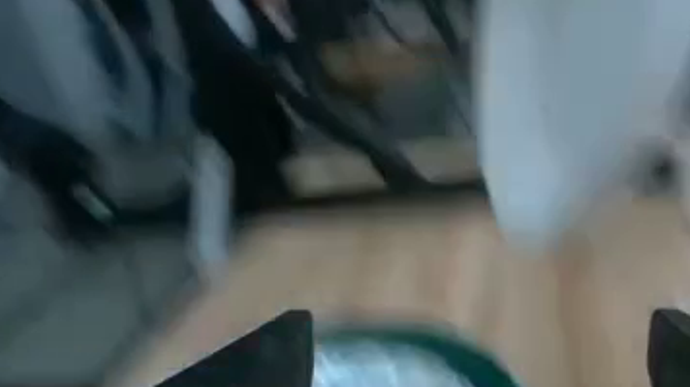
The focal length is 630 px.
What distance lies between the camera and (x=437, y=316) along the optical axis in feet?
1.782

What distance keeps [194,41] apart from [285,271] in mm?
264

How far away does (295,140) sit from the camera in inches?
31.45

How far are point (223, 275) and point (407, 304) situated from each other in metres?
0.235

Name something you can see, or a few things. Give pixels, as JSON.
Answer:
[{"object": "white plate", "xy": [601, 43]}]

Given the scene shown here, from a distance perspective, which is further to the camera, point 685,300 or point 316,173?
point 316,173

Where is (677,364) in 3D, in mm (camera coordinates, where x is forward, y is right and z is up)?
(89, 51, -26)

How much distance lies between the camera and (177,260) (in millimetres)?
812

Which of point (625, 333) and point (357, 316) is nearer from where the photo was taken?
point (625, 333)

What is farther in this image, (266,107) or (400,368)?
(266,107)

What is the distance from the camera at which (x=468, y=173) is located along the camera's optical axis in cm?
77.3

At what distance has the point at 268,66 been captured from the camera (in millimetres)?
756

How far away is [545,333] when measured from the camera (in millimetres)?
484

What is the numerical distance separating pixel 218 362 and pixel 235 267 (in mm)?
649

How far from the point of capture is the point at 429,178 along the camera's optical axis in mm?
773

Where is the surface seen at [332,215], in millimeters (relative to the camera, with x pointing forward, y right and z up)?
(805, -13, -29)

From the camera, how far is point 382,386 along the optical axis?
1.432 ft

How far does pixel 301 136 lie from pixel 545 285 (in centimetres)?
36.5
